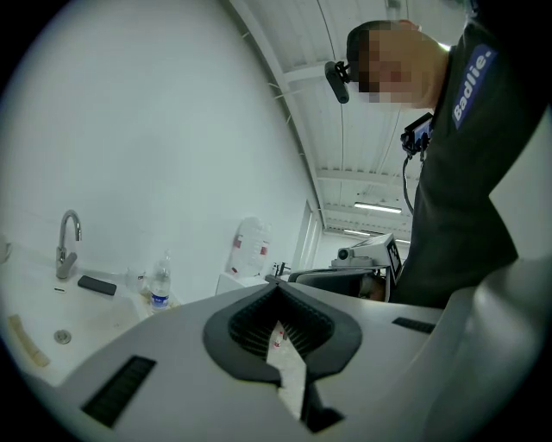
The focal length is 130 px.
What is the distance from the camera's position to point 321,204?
3700 mm

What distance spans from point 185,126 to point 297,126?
150.1 cm

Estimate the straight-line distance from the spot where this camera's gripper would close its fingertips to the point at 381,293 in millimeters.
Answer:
142

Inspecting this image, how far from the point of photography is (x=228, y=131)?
2.580 ft

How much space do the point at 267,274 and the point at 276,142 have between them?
1.618 metres

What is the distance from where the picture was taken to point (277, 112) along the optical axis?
50.56 inches

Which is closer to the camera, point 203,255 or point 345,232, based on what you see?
point 203,255

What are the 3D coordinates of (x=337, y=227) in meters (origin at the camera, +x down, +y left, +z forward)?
(0.295, -2.275, 4.466)

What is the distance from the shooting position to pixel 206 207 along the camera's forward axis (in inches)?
29.57

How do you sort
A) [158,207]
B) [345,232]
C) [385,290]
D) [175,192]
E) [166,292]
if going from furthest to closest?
1. [345,232]
2. [175,192]
3. [158,207]
4. [166,292]
5. [385,290]

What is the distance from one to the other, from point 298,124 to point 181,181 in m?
1.637

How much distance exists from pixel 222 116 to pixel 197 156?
1.170 feet

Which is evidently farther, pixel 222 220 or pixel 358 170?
pixel 358 170

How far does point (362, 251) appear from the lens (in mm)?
181

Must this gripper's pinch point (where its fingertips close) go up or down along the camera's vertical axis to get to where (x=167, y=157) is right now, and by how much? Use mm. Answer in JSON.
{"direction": "up", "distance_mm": 355}

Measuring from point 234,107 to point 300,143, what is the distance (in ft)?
4.972

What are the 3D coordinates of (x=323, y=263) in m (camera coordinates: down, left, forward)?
(1.666, -1.791, 4.576)

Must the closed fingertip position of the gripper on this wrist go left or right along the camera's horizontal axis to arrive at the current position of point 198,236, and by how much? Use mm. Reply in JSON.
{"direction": "left", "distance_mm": 474}

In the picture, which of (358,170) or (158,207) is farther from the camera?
(358,170)

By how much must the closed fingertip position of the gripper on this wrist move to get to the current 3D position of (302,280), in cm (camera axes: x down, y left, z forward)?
(1.0, -2.0, 1.7)

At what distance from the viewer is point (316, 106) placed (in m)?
1.331

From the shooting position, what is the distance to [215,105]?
0.631 meters

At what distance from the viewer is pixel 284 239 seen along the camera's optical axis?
1.929 meters

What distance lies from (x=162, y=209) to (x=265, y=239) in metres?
0.683

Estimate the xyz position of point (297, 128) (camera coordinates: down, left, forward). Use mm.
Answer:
(-1267, -304, 1577)

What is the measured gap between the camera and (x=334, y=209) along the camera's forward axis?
3.871m

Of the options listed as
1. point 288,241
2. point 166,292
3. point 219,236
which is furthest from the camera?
point 288,241
